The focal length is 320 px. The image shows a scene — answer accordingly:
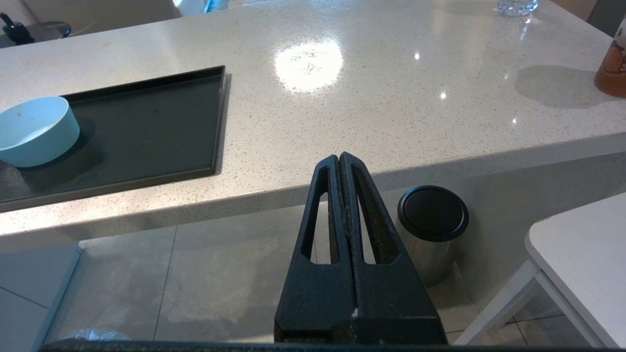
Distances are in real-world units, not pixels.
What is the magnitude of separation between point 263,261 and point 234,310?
0.20m

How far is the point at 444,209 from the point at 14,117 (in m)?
0.96

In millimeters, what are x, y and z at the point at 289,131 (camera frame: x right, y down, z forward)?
(-34, -64, 429)

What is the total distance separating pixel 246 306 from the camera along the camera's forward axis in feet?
3.59

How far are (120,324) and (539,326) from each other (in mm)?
1386

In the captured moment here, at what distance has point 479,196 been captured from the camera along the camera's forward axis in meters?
0.88

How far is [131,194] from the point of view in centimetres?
38.7

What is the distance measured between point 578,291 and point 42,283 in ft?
4.68

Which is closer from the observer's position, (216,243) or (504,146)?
(504,146)

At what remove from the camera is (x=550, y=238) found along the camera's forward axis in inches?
16.20

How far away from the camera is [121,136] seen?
1.520 ft

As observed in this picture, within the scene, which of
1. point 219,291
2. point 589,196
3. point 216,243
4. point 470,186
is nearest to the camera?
point 589,196

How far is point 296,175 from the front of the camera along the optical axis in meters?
0.37

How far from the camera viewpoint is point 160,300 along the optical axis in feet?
3.76

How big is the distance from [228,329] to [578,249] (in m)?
1.00

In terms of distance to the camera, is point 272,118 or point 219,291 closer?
point 272,118

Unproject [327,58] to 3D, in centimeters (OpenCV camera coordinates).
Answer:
(2.2, -20.9, 54.4)

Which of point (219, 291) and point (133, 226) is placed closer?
point (133, 226)

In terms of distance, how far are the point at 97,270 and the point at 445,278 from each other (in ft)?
4.33

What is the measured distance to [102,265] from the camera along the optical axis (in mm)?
1263

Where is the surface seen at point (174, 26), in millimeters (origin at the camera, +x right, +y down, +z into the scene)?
(-324, -352, 720)

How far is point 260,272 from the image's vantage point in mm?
1169

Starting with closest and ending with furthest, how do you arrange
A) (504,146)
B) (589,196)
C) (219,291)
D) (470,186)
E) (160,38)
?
(504,146)
(589,196)
(160,38)
(470,186)
(219,291)
